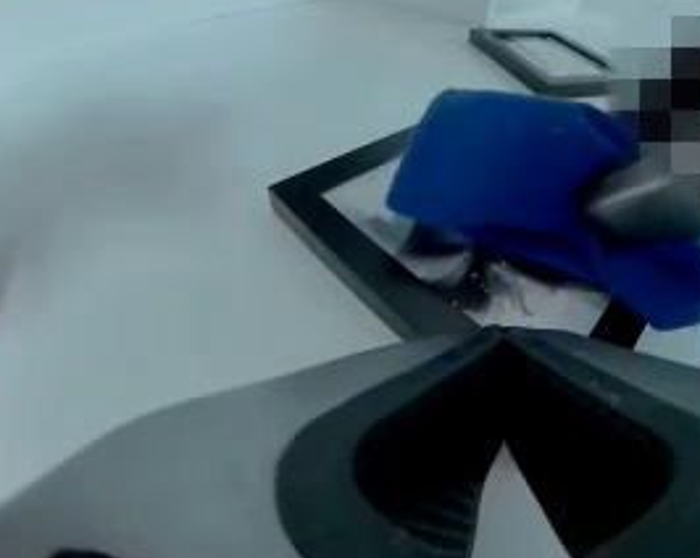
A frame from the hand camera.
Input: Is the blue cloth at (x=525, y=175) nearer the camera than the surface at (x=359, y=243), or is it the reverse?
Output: the blue cloth at (x=525, y=175)
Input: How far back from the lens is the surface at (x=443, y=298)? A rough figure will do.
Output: around 141 mm
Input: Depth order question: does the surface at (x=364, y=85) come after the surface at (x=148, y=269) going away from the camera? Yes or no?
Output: yes
